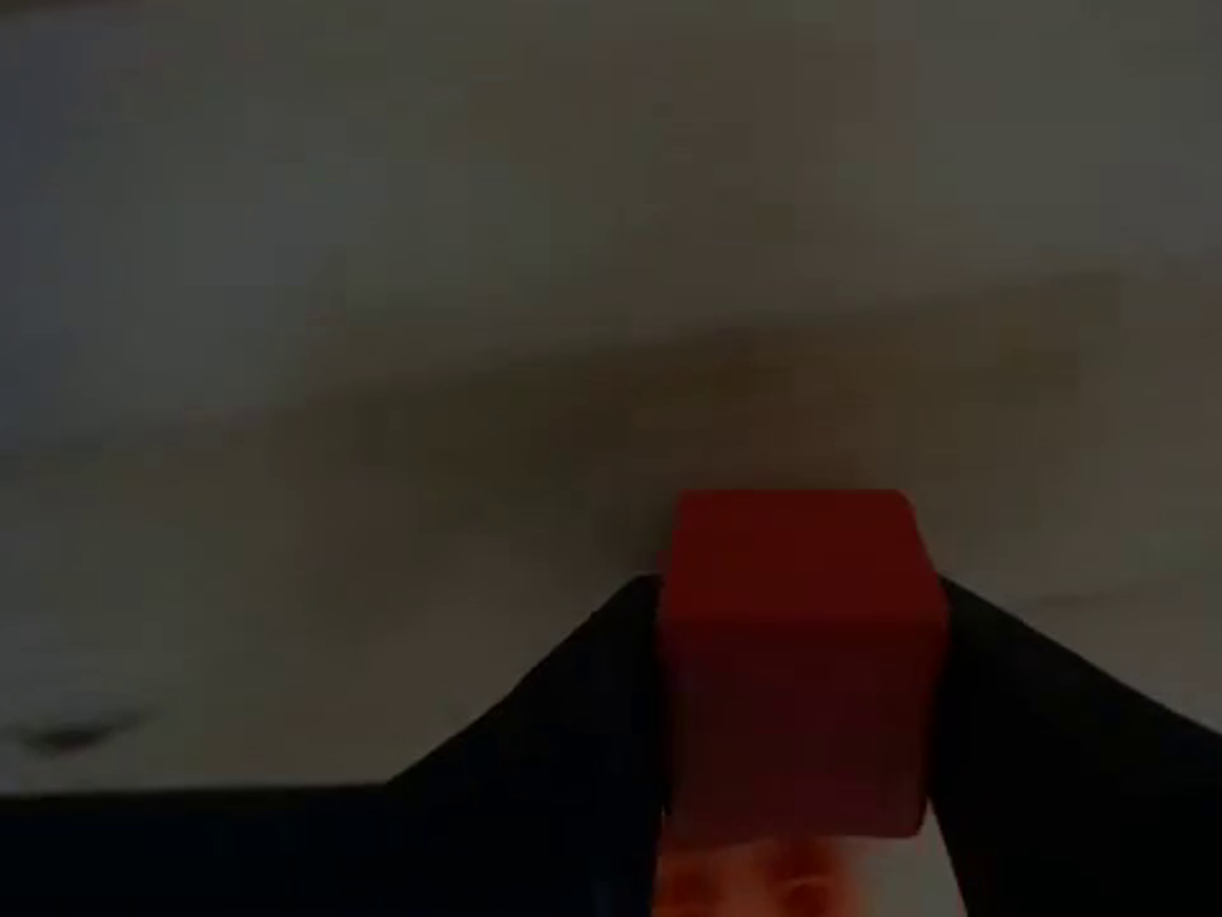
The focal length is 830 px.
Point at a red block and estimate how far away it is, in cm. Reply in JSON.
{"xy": [803, 661], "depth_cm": 8.7}
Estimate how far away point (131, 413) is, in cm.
10.6
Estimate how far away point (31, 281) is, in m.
0.099
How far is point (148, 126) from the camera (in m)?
0.094
